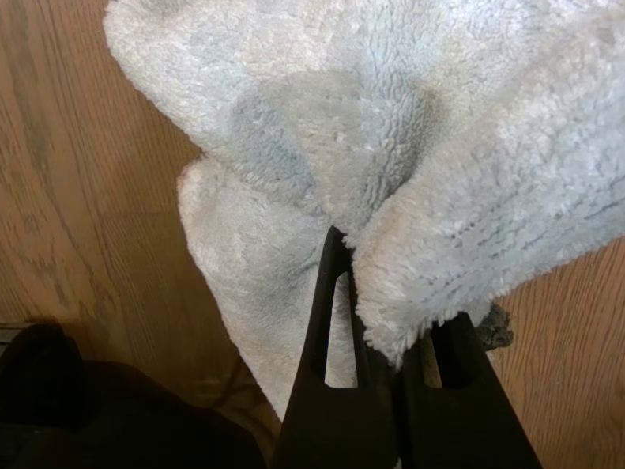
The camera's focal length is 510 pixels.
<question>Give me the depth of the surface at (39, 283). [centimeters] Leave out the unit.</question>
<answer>53.8</answer>
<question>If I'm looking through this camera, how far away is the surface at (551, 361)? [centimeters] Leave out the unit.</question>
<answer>45.4</answer>
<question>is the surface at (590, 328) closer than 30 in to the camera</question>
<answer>yes</answer>
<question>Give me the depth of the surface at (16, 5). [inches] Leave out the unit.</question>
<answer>17.1</answer>
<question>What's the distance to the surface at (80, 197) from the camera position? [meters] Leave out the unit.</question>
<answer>0.497</answer>
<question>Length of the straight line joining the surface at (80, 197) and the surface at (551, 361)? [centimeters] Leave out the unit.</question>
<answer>47.1</answer>
